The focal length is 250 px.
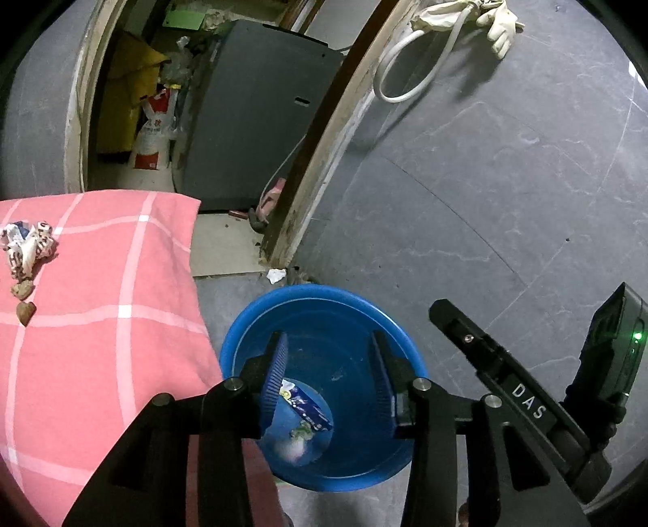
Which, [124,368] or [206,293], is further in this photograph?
[206,293]

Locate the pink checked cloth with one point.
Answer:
(102,324)

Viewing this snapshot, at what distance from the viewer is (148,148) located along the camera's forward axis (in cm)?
98.7

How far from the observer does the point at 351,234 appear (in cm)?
81.0

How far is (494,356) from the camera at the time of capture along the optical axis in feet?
0.299

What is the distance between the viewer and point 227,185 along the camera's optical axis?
37.99 inches

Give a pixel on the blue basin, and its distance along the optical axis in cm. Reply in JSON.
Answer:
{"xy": [324, 300], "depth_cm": 35.7}

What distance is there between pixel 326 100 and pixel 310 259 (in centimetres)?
60.2

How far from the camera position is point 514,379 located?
81 millimetres

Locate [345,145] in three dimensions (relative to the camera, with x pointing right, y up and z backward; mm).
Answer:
(60, 382, -675)

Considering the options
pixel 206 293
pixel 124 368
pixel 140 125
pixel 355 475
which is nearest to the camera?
pixel 124 368

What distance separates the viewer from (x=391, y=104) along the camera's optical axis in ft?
2.010

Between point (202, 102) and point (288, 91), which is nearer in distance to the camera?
point (202, 102)

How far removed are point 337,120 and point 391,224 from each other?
0.346 meters

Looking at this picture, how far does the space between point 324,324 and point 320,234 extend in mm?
577

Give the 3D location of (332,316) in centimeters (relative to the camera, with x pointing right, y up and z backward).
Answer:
(1.0, -6.7, -38.0)

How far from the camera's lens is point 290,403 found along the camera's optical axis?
45.3cm

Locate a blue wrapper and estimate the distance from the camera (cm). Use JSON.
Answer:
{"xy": [307, 405], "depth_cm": 46.4}

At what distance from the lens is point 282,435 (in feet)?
1.312

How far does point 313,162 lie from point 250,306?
58.3 centimetres
